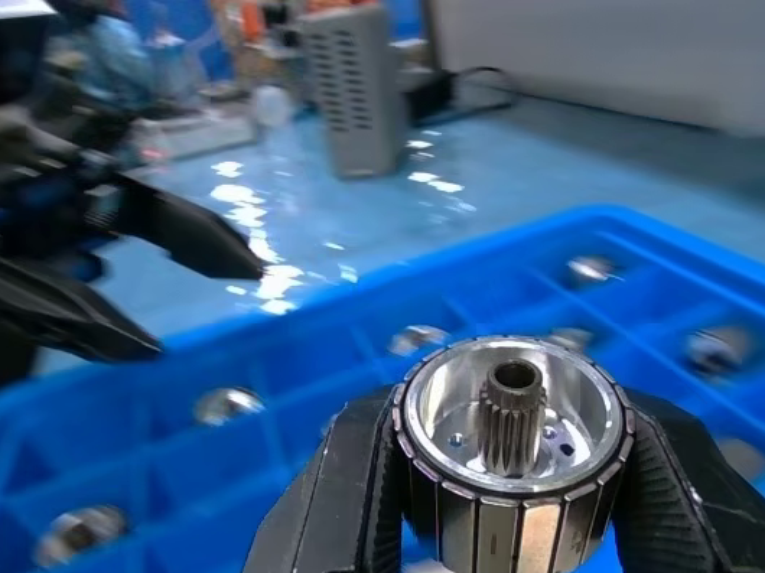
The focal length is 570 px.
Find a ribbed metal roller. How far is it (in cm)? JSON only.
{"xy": [514, 426], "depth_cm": 8.1}
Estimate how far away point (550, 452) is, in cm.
8.5
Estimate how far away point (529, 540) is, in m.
0.076
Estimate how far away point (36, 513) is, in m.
0.211
